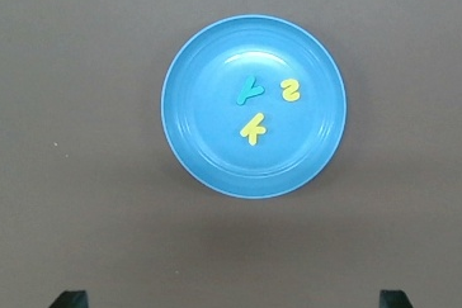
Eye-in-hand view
- Camera-to-blue plate at column 253, row 94 range in inches?
- about 21.2 inches
- the blue plate at column 253, row 94 how wide
Use inches.
- about 7.7 inches
